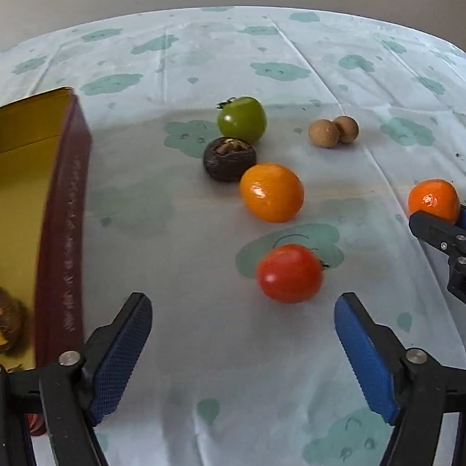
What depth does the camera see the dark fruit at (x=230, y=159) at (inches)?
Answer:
The dark fruit at (x=230, y=159) sits about 7 in away.
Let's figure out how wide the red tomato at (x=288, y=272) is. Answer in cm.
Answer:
My estimate is 3 cm.
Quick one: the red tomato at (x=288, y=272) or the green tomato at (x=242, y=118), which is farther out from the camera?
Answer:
That's the green tomato.
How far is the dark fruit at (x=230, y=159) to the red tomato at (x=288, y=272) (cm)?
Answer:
They're about 9 cm apart.
